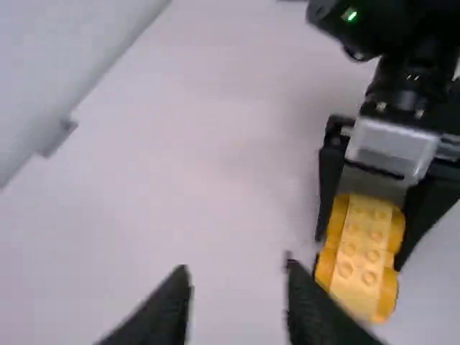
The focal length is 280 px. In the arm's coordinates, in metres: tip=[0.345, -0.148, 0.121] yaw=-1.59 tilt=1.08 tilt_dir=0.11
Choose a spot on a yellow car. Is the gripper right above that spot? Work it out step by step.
Yellow car: at (361, 252)
Where the gripper would land: (284, 329)
Error right in the picture ≈ 0.065 m
Error up in the picture ≈ 0.043 m
Picture right, in the arm's axes = (cos(yaw), sin(yaw)) = (cos(-1.59), sin(-1.59)) = (-0.019, -1.000)
Picture up, in the arm's axes = (-sin(yaw), cos(yaw)) = (1.000, -0.019)
Move = error right × picture right + error up × picture up = 0.065 × (-0.019, -1.000) + 0.043 × (1.000, -0.019) = (0.042, -0.066) m
New position = tip + move = (0.345, -0.148) + (0.042, -0.066) = (0.387, -0.214) m
Length of the move = √(0.042² + (-0.066)²) = 0.078 m
Lined up (within 0.02 m)? 0.078 ≥ 0.02, so no
